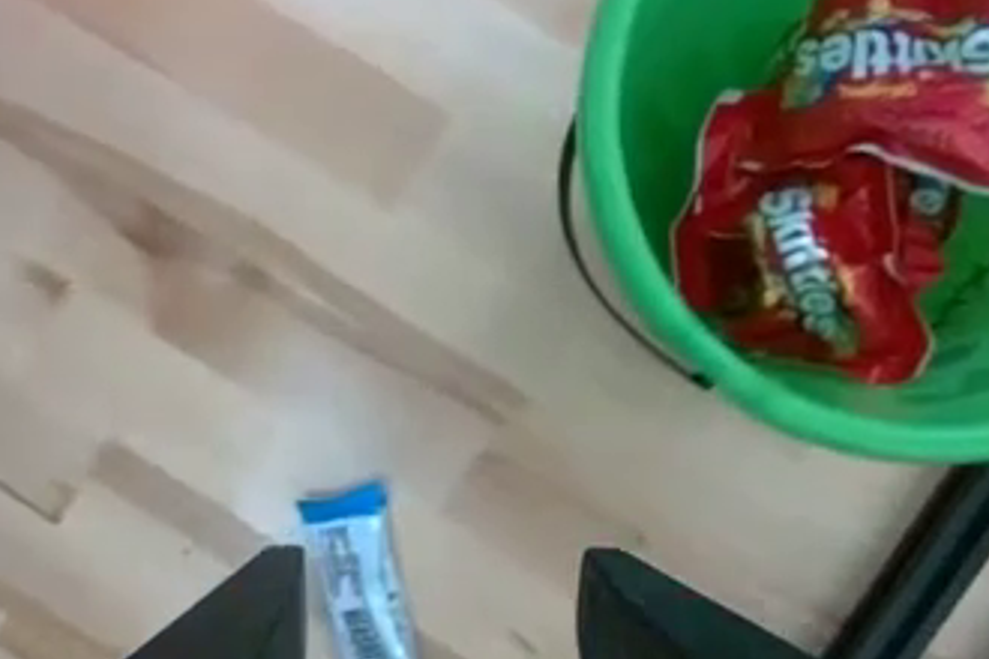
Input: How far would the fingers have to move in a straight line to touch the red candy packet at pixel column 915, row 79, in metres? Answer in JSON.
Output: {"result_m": 0.242}
